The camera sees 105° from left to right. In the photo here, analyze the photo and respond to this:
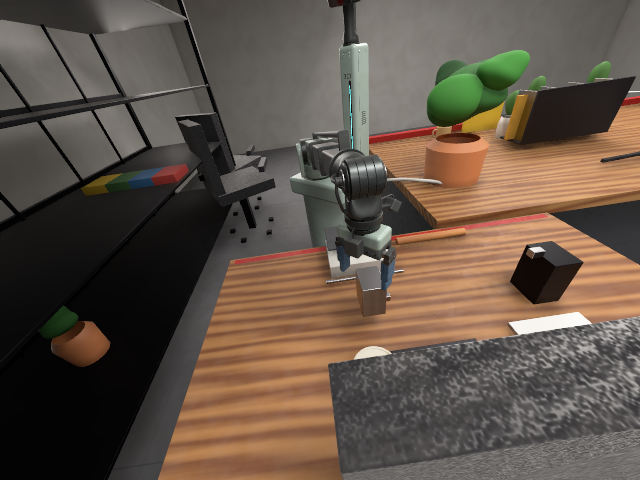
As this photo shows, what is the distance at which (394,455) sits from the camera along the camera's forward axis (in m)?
0.177

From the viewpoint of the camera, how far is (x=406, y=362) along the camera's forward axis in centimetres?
22.9

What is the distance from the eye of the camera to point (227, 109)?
4.755 m

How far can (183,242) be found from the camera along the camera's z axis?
1871mm

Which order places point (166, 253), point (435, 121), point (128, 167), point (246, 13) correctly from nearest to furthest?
point (435, 121) < point (166, 253) < point (128, 167) < point (246, 13)

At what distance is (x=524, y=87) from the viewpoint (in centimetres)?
498.8

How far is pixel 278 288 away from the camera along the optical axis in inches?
32.64

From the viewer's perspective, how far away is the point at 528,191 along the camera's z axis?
1.085 metres

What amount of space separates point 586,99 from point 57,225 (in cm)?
281.4

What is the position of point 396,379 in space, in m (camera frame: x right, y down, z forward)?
(0.068, 0.124, 0.218)

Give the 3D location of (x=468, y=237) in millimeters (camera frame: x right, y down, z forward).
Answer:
(561, -9, 925)

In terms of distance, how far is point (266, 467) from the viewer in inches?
17.98

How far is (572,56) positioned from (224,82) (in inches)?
263.57

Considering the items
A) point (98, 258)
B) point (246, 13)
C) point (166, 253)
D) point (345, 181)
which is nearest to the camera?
point (345, 181)

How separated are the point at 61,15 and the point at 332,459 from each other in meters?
2.496

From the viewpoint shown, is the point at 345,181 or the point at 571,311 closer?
the point at 345,181

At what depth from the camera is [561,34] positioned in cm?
453.3

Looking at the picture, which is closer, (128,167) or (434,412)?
(434,412)

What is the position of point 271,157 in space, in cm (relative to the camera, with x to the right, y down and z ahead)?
(-94.1, -160.1, 474.8)

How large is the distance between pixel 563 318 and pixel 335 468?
25.17 inches

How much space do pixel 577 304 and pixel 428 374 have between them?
0.728m

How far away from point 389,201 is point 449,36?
5740mm

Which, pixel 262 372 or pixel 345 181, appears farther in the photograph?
pixel 262 372
